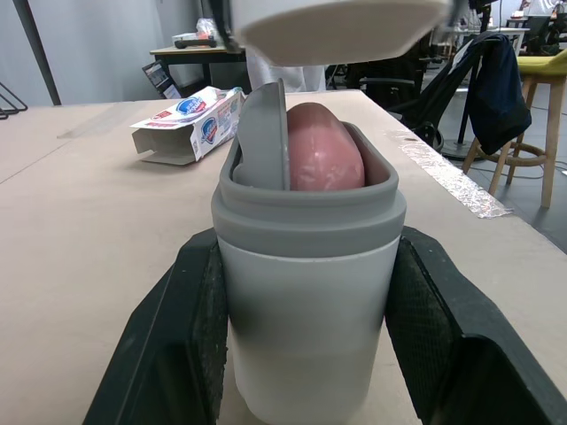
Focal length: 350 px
| closer to camera (the soap pack @ column 186, row 124 vs the open soap case @ column 306, row 300) | the open soap case |
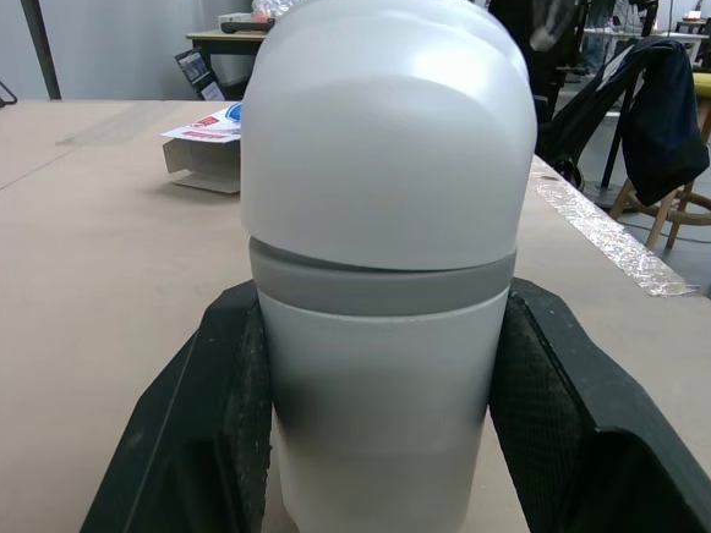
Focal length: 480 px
| closer to camera (the surface at column 170, row 185 vs the surface at column 368, row 356) | the surface at column 368, row 356 |
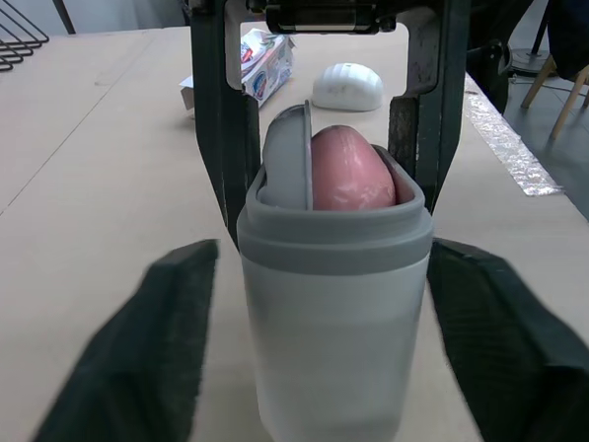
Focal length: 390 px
| closer to camera (the surface at column 354, row 220 vs the torn soap pack @ column 266, row 61) | the surface at column 354, row 220 |
